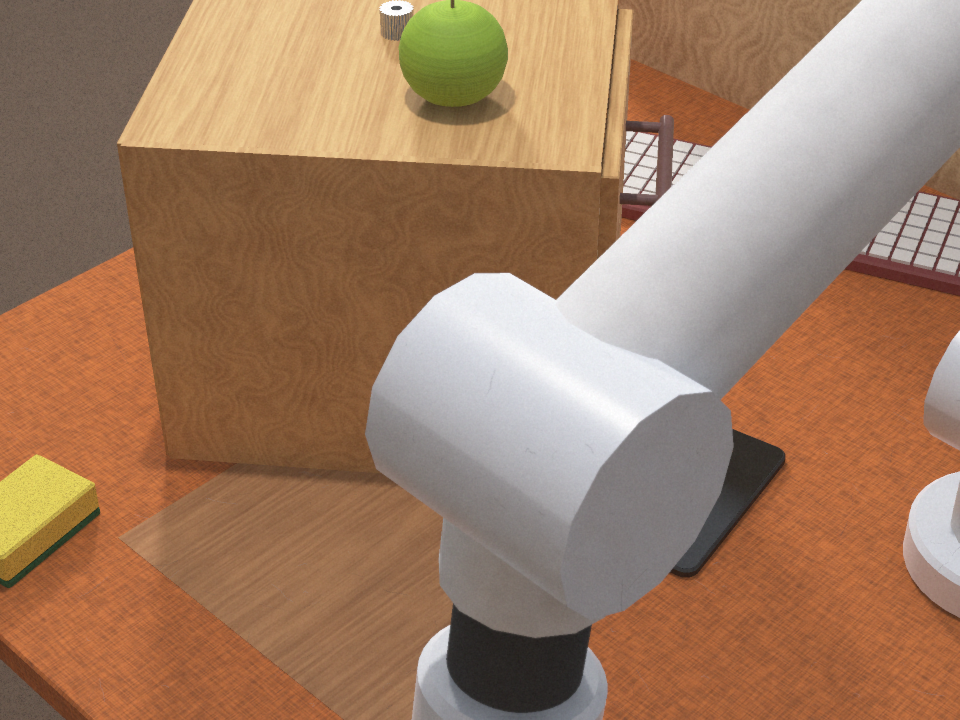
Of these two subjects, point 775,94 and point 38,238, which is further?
point 38,238

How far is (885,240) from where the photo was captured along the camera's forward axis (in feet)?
4.774

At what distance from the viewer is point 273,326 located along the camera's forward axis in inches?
46.21

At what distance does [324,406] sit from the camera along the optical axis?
121.4 centimetres

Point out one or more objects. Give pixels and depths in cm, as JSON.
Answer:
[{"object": "sponge", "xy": [40, 514], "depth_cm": 117.2}]

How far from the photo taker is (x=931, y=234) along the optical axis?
1.462 meters

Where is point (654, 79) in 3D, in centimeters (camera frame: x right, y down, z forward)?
(17.7, -28.4, 171.2)

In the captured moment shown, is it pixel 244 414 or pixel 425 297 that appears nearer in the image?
pixel 425 297

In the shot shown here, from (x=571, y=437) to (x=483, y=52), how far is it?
530 mm

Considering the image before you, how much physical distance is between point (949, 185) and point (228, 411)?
71.0 cm

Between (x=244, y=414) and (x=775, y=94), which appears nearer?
(x=775, y=94)

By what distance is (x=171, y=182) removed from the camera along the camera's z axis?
1.108 meters

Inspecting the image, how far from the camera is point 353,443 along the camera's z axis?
1233 millimetres

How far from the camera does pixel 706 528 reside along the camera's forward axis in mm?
1190

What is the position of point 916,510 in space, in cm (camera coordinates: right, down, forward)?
(30.1, 10.4, 116.5)

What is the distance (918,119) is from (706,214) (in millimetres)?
106

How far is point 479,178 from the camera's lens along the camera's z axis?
42.52 inches

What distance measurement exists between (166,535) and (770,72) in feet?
2.526
